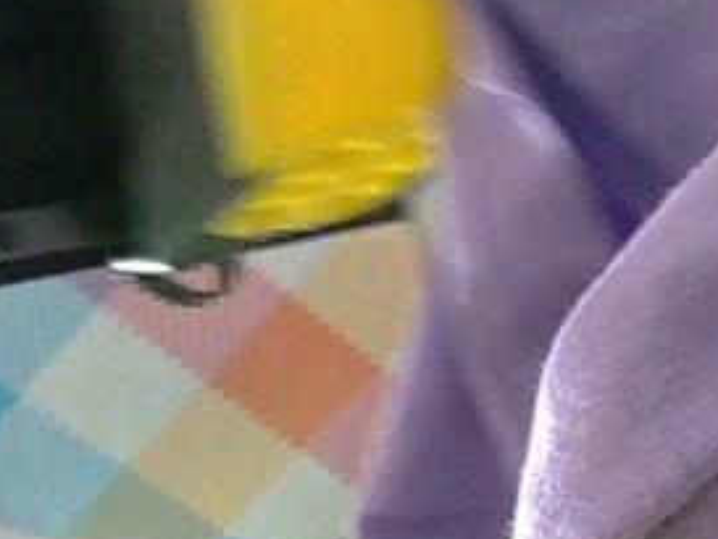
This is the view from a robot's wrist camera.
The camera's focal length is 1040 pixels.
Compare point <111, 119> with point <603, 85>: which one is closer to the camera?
Between point <111, 119> and point <603, 85>, the one more in the foreground is point <603, 85>.
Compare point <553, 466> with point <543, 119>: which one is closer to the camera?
Between point <553, 466> and point <543, 119>, the one more in the foreground is point <553, 466>.
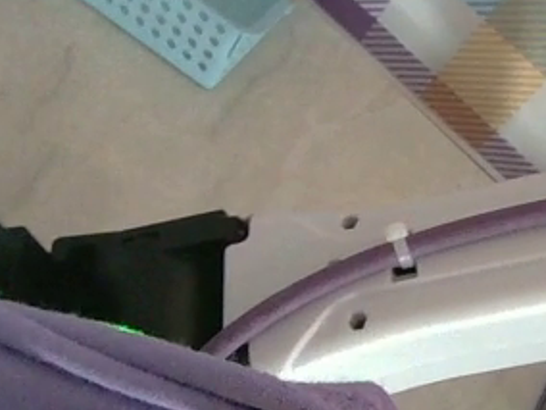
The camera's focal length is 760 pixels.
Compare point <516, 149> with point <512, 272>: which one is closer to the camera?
Between point <516, 149> and point <512, 272>, the one more in the foreground is point <512, 272>.
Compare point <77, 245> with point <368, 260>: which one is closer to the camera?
Between point <77, 245> and point <368, 260>, the one more in the foreground is point <368, 260>.
